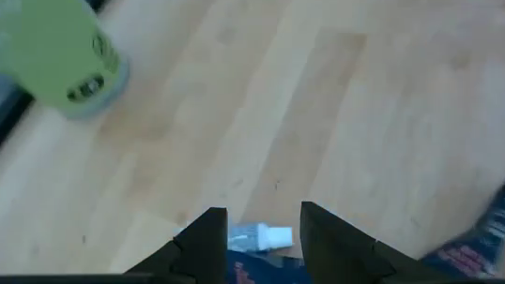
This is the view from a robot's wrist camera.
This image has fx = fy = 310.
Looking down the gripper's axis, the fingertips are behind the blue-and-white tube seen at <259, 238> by 110 mm.
